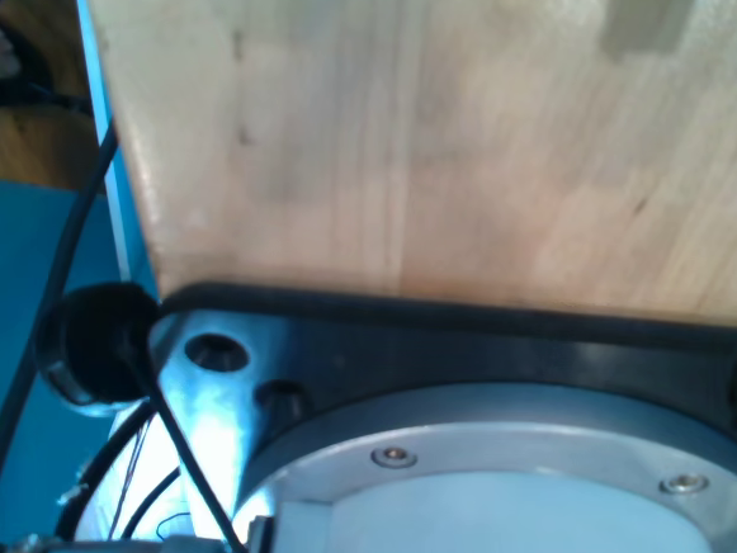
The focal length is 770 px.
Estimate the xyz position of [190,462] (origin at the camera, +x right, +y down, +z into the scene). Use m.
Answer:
(-0.033, 0.034, 0.142)

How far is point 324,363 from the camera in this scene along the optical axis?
5.42 inches

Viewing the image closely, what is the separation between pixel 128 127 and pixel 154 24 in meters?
0.02

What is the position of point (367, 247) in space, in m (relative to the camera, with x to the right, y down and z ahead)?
(0.000, -0.005, 0.124)

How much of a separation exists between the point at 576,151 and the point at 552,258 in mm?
21

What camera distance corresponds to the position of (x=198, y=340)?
137 millimetres

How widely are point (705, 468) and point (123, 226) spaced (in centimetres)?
98.8

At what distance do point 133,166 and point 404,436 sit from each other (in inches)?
2.56

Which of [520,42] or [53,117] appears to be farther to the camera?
[53,117]

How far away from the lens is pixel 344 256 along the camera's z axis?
126 mm

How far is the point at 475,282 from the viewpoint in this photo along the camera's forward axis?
0.418ft

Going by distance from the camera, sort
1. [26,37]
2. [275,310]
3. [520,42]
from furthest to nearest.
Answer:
[26,37], [275,310], [520,42]

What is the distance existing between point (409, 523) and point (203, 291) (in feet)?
0.18

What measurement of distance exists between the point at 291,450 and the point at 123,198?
36.44 inches

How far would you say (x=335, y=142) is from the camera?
0.11 m

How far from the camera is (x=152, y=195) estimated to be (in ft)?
0.39

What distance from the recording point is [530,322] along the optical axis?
130mm

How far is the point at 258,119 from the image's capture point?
10.7 centimetres

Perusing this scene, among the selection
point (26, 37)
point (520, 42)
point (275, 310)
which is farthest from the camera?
point (26, 37)

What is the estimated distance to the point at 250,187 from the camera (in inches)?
4.58

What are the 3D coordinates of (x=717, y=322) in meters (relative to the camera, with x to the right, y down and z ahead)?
(0.058, 0.008, 0.129)

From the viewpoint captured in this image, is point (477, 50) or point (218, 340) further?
point (218, 340)
